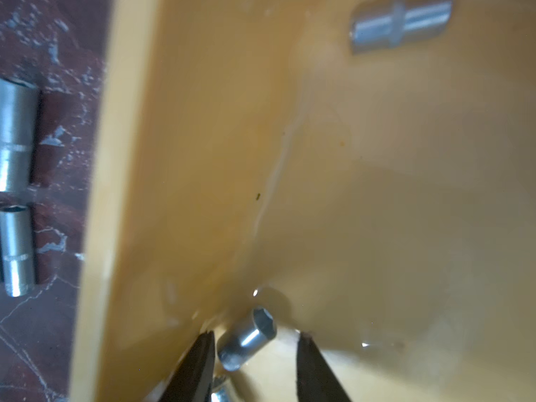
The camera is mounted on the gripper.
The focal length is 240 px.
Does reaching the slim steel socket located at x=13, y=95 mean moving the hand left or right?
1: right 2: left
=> 2: left
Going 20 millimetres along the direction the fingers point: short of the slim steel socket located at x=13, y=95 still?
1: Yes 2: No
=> 1: Yes
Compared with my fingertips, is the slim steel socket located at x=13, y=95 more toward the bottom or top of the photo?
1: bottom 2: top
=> 2: top
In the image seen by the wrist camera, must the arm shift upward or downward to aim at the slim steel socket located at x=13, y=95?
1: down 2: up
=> 2: up
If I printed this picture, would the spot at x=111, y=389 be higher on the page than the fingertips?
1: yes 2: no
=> 2: no
